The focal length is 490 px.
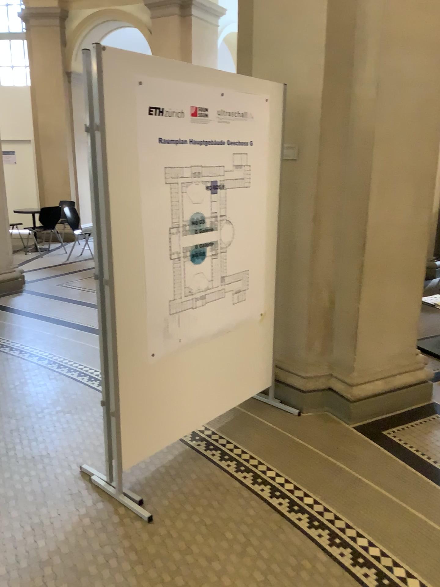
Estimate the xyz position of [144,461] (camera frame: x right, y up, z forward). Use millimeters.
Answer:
(-388, -857, 2467)

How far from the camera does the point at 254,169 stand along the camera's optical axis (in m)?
2.60

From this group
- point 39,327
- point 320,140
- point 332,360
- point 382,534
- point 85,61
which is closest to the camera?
point 85,61

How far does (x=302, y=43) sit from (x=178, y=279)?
60.3 inches

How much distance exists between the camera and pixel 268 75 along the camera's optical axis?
9.59ft

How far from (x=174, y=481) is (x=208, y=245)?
3.86ft

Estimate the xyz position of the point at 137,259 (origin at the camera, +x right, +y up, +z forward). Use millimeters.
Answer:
(-362, 142, 2111)

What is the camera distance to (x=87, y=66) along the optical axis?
73.2 inches

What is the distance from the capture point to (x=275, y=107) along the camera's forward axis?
8.63 ft

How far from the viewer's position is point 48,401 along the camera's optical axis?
3.19 metres

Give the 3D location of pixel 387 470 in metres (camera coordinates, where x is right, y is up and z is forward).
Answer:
(0.86, -0.92, 2.50)

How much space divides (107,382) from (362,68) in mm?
2084

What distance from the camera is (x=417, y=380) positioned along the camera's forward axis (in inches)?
126

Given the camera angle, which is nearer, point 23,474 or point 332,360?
point 23,474

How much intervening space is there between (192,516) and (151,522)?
18 cm

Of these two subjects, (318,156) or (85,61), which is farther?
(318,156)

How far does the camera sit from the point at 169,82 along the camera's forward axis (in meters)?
2.06

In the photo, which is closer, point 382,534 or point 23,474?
point 382,534

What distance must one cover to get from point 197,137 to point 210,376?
1236 millimetres

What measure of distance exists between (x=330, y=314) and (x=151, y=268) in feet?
4.41

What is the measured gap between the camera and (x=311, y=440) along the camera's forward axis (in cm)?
277

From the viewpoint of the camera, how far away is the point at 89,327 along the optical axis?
4.56m

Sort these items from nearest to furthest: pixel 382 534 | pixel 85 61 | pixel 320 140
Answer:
1. pixel 85 61
2. pixel 382 534
3. pixel 320 140
